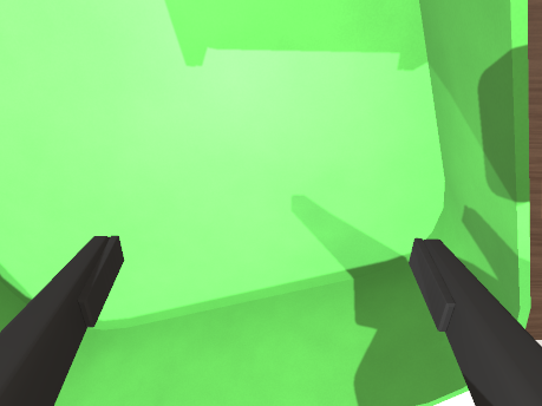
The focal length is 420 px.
Between the point at (217, 50) and the bin seen at (243, 175), which is at greater depth?
(a) the bin seen at (243, 175) (b) the point at (217, 50)

a

distance camera the point at (46, 195)
(a) 22 cm (b) 8 cm (c) 13 cm

a

Calculate the distance from the bin seen at (243, 175) to the point at (504, 69).
(a) 5 cm (b) 13 cm (c) 8 cm (d) 3 cm

b

I need to know which of the point at (404, 298) and the point at (162, 8) is farther from the camera.
(a) the point at (404, 298) (b) the point at (162, 8)

a

